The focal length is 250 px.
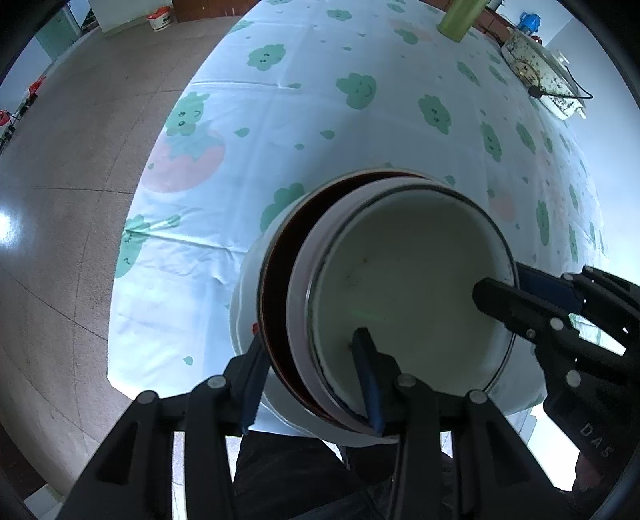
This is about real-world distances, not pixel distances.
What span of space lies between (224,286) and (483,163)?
1.013ft

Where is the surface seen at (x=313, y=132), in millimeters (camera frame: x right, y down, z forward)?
(0, -130, 199)

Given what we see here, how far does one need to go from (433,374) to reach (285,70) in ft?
1.04

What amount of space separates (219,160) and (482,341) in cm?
23.7

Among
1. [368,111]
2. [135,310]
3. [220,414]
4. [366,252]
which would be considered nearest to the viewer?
[220,414]

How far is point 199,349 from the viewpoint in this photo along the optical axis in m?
0.17

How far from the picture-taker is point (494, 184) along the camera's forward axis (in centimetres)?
21.8

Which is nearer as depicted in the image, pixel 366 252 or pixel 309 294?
pixel 309 294

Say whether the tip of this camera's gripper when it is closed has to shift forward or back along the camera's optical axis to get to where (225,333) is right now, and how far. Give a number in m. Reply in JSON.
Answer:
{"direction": "forward", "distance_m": 0.043}

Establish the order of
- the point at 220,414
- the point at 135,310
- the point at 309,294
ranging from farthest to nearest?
the point at 135,310, the point at 309,294, the point at 220,414

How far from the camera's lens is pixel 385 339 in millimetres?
134

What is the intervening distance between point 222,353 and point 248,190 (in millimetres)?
131

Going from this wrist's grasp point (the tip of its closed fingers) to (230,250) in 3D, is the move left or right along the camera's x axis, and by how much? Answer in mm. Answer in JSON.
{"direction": "left", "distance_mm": 64}

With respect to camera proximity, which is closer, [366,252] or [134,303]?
[366,252]

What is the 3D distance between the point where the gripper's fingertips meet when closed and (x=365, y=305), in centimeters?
3.4

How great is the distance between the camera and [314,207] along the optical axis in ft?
0.35

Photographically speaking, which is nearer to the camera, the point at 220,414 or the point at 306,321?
the point at 220,414

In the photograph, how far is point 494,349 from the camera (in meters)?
0.10

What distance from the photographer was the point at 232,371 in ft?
0.28

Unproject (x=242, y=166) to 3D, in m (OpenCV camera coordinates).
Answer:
(-0.060, -0.091, 0.189)

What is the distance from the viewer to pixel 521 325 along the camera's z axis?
7.6 centimetres

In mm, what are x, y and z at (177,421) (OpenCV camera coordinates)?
(-46, 50, 62)

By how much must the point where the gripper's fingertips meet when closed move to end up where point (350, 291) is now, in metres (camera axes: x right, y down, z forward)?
(0.021, -0.025, 0.002)

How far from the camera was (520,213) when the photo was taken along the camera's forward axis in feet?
0.72

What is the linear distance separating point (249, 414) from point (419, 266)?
112 millimetres

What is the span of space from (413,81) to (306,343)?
333 millimetres

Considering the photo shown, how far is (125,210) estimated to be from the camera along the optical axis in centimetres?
95.5
